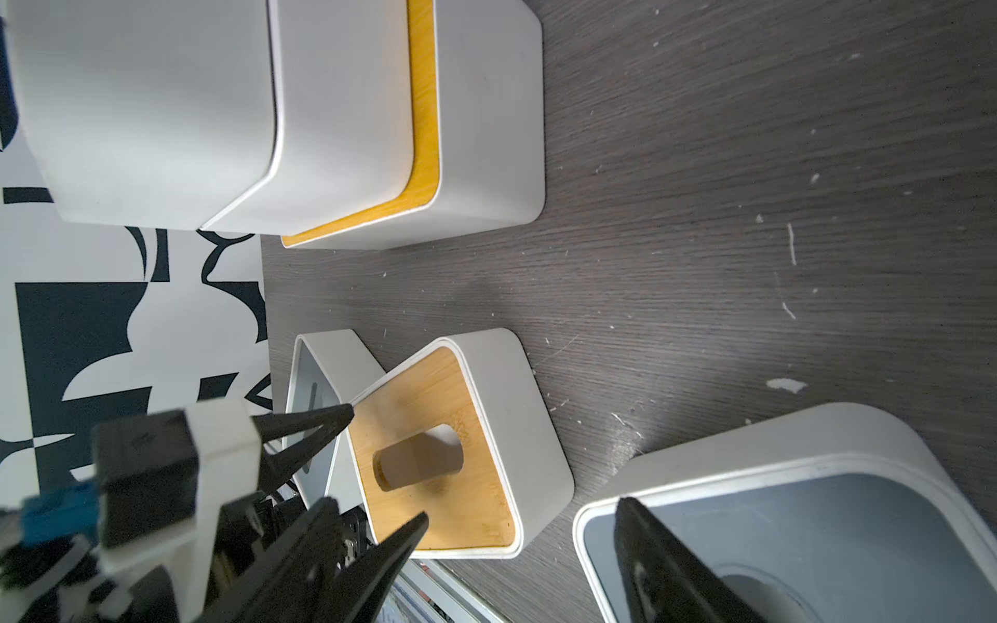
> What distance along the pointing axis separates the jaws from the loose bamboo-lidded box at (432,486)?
9.9 cm
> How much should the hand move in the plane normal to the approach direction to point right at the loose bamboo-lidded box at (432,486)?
3.4 cm to the left / 11.3 cm down
